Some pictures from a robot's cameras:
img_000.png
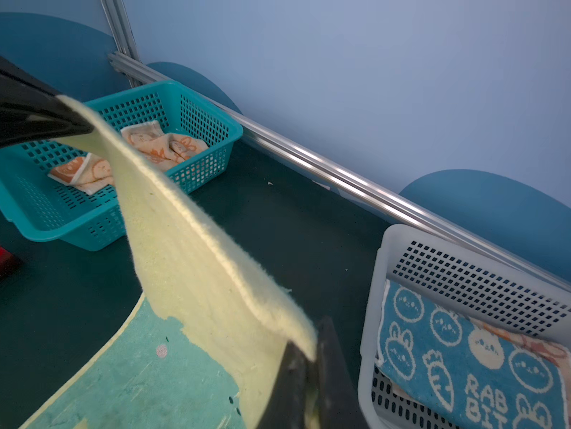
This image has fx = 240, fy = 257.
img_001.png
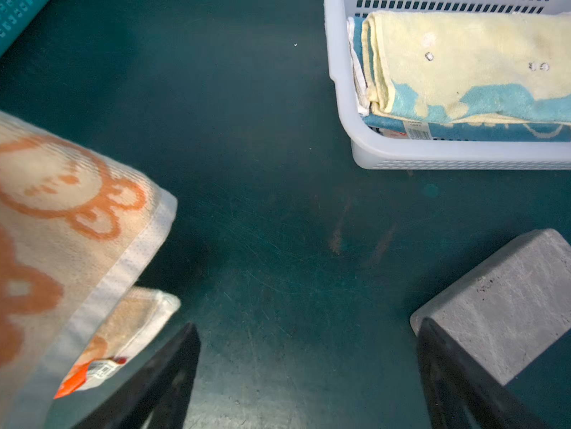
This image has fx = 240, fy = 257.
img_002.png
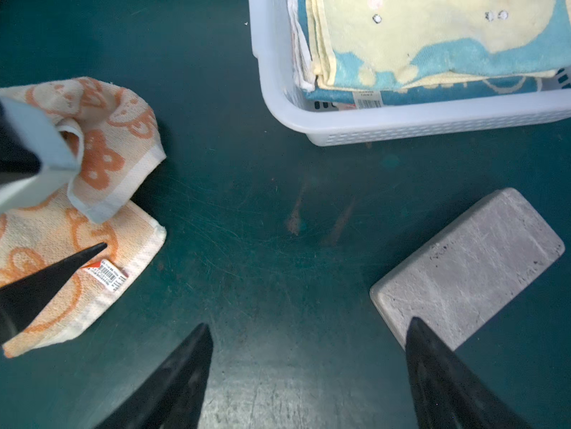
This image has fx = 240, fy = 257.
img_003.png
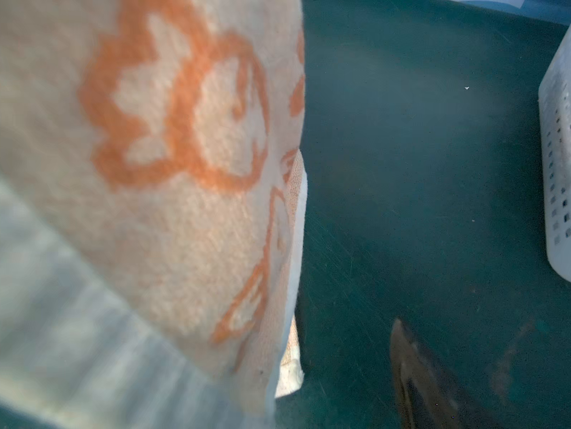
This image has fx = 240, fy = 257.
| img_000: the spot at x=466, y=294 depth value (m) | 0.399 |
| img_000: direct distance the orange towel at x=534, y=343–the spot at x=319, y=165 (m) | 0.441 |
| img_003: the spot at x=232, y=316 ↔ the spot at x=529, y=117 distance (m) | 0.318 |
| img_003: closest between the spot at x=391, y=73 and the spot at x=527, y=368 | spot at x=527, y=368 |
